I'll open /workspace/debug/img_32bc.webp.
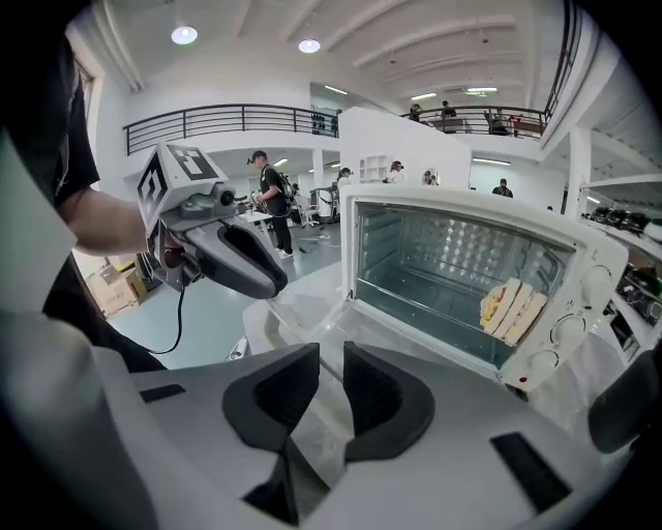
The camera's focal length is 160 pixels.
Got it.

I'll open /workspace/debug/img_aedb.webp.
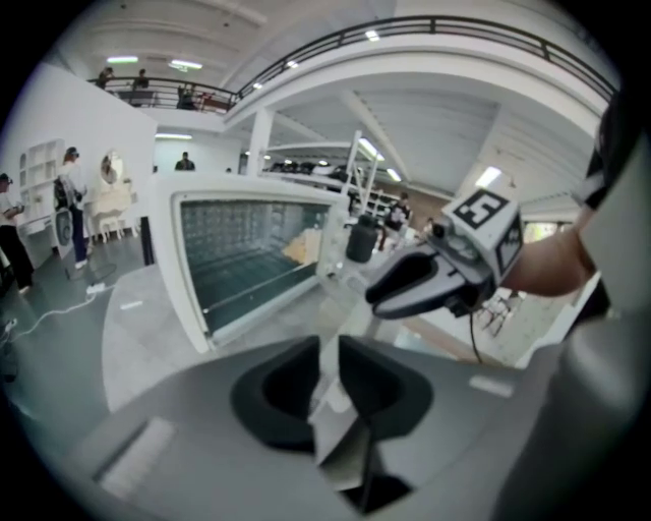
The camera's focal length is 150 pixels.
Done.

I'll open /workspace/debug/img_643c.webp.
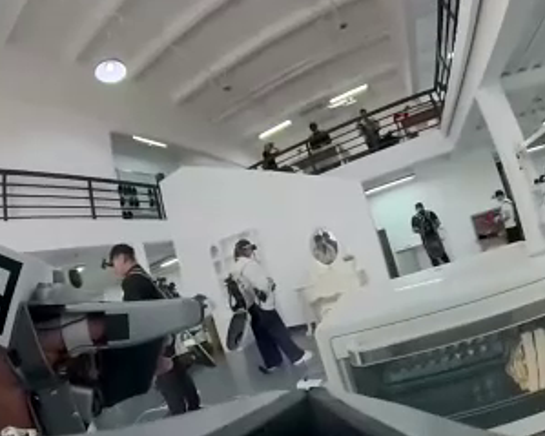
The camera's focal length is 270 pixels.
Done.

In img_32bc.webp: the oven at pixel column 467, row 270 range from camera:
1 ft.
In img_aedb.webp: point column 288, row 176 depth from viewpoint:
6 ft.
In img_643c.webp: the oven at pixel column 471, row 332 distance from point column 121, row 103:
22 ft.
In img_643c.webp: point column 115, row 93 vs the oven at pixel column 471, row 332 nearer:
The oven at pixel column 471, row 332.
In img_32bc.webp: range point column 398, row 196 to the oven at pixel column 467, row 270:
1 ft.
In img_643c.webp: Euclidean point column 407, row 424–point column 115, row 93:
23 ft.
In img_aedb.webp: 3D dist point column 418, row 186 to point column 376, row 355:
22 ft.
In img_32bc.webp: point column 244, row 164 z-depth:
12 ft.
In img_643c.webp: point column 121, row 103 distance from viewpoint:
18 ft.
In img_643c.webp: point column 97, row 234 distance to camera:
14 ft.
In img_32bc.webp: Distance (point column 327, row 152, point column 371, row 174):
6 ft.
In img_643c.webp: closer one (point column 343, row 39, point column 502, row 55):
Point column 502, row 55.
